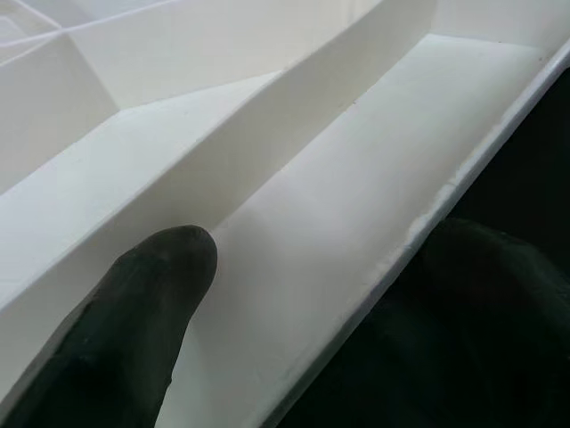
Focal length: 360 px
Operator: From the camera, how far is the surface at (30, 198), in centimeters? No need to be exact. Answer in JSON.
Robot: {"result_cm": 16}
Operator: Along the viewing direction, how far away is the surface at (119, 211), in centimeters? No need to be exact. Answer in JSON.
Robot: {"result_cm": 9}
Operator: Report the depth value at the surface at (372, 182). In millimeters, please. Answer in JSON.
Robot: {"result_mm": 123}
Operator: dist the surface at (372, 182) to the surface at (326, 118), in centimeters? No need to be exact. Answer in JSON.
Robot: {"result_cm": 4}
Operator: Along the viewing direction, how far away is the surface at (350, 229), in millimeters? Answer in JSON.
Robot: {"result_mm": 112}
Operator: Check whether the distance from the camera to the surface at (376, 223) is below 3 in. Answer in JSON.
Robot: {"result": false}
